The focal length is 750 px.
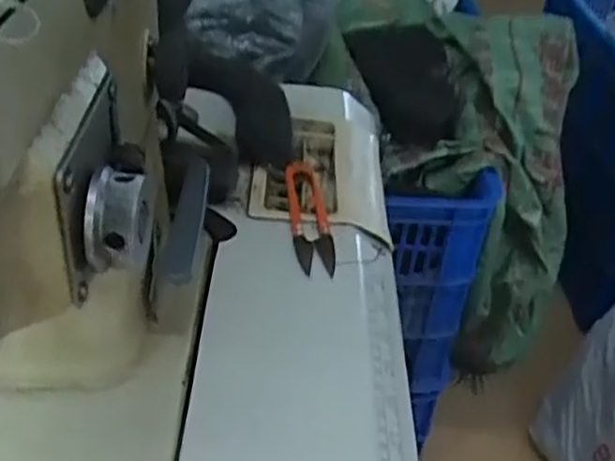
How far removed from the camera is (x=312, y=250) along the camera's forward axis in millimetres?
481

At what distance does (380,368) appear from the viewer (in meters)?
0.429

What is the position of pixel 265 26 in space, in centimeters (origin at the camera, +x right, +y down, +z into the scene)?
(-4.5, -22.1, 81.1)

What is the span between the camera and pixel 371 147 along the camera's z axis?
0.593m

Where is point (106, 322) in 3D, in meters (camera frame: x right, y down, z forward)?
(-0.104, 0.048, 0.387)

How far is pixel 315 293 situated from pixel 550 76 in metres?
0.565

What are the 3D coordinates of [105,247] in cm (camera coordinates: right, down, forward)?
(-7.2, 0.6, 26.8)

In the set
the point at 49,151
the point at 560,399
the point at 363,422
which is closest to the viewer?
the point at 49,151

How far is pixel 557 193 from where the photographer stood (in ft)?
3.088

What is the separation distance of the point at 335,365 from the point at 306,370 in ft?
0.054

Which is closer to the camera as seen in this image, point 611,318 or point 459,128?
point 459,128

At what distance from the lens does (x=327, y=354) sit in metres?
0.423

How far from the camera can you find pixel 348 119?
2.118ft

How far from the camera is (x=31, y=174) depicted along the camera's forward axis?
0.238m

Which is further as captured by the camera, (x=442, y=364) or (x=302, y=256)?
(x=442, y=364)

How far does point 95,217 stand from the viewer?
265 millimetres

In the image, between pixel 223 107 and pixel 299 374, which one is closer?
pixel 299 374

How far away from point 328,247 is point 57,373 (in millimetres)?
185

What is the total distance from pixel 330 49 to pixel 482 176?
8.90 inches

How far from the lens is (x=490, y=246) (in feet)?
2.815

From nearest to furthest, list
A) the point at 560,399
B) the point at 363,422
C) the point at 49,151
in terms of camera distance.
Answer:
the point at 49,151
the point at 363,422
the point at 560,399

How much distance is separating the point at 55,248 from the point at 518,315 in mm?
754

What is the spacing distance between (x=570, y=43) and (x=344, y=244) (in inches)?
22.14
